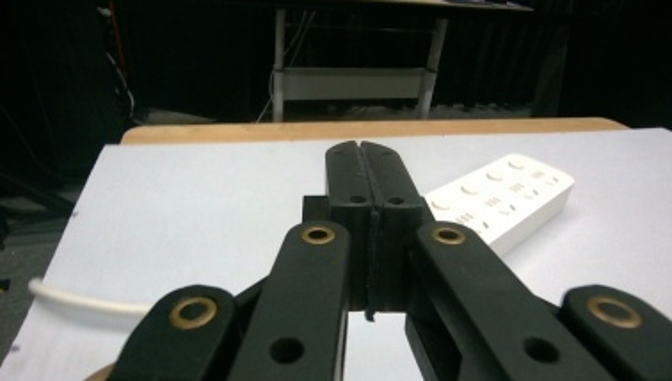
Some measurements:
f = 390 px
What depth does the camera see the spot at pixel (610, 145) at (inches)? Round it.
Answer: About 21 in.
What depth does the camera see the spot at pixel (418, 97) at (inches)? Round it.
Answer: About 81 in.
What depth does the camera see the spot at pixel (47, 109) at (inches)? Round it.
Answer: About 48 in.
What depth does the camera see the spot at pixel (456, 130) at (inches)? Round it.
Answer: About 23 in.
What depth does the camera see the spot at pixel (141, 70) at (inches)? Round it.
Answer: About 75 in.
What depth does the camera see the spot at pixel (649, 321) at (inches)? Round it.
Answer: About 2 in.
